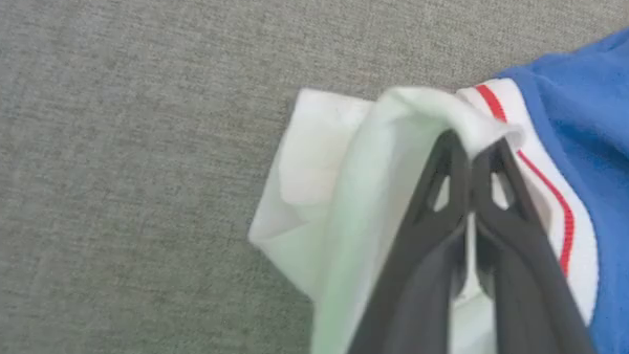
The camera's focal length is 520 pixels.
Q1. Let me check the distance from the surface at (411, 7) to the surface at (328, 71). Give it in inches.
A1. 1.5 inches.

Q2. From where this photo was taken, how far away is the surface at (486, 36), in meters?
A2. 0.169 meters.

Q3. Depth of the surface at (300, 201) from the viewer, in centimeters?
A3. 14.3 centimeters.

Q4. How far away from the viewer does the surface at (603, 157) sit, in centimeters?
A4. 15.5 centimeters.

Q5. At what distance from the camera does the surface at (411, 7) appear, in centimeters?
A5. 17.0 centimeters.

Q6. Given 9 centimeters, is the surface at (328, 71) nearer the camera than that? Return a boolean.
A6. False

